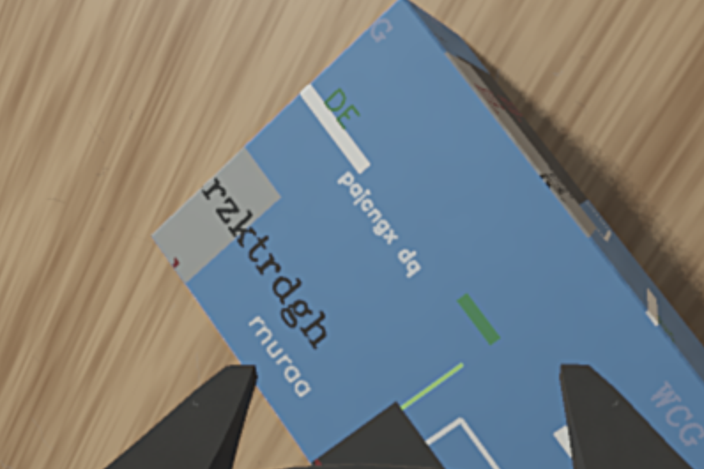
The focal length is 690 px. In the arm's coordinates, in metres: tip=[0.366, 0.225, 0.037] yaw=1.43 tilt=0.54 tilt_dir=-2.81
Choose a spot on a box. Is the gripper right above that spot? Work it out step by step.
Box: pixel (453, 291)
Spot straight below the gripper: (482, 305)
Error right in the image ≈ -0.009 m
Error up in the image ≈ 0.004 m
Image right, in the arm's axes = (cos(yaw), sin(yaw)) = (cos(1.43), sin(1.43)) = (0.140, 0.990)
Image up, in the arm's axes = (-sin(yaw), cos(yaw)) = (-0.990, 0.140)
Move = error right × image right + error up × image up = -0.009 × (0.140, 0.990) + 0.004 × (-0.990, 0.140) = (-0.005, -0.008) m
Target = tip + move = (0.366, 0.225) + (-0.005, -0.008) = (0.361, 0.217) m
Length of the move = √((-0.005)² + (-0.008)²) = 0.009 m
Lined up (within 0.02 m)? 0.009 < 0.02, so yes
